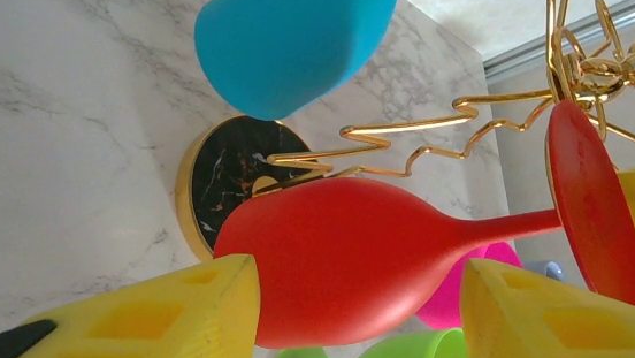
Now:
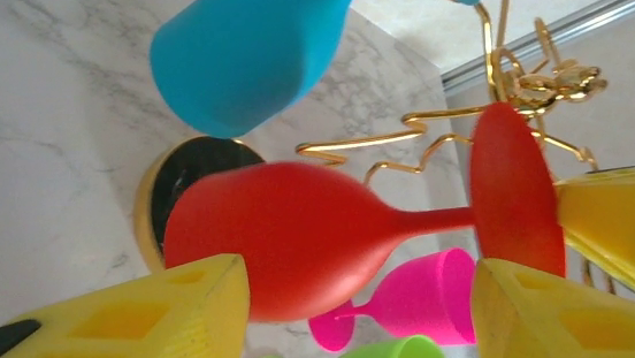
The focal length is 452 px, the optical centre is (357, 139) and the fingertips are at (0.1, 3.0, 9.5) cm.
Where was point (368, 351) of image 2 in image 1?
[403, 341]
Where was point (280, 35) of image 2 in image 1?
[327, 11]
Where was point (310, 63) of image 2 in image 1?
[357, 45]
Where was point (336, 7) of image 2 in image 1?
out of view
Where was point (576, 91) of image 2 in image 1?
out of view
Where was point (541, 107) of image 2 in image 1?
[604, 93]
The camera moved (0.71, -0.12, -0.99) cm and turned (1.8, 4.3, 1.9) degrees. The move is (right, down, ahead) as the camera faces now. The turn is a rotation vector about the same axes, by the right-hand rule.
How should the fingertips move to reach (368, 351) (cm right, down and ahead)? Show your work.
In image 1: (403, 341)
Lens distortion: small
Corrected for the turn = (403, 341) rotated by (-1.8, -4.3, -1.9) degrees = (376, 356)
Shift in x = 376 − 368 = 8 px, too small to triangulate
Depth by eye ≈ 32.2 cm
Right of the camera = (x − centre x) × depth ÷ focal length = (368 − 357) × 32.2 ÷ 452 = 0.8 cm
Down from the camera = (y − centre y) × depth ÷ focal length = (351 − 139) × 32.2 ÷ 452 = 15.1 cm
Offset = (right, down, depth) − fingertips = (0.8, 15.1, 32.2) − (0.1, 3.0, 9.5) = (0.7, 12.1, 22.7) cm
Would the fingertips close on that exact spot? no
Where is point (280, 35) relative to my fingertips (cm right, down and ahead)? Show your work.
In image 1: (327, 11)
Lens distortion: small, but the point shifts too little to triangulate reliably
Depth by eye ≈ 21.9 cm
Right of the camera = (x − centre x) × depth ÷ focal length = (280 − 357) × 21.9 ÷ 452 = -3.7 cm
Down from the camera = (y − centre y) × depth ÷ focal length = (35 − 139) × 21.9 ÷ 452 = -5.0 cm
Offset = (right, down, depth) − fingertips = (-3.7, -5.0, 21.9) − (0.1, 3.0, 9.5) = (-3.8, -8.0, 12.4) cm
Would the fingertips close on that exact spot? no
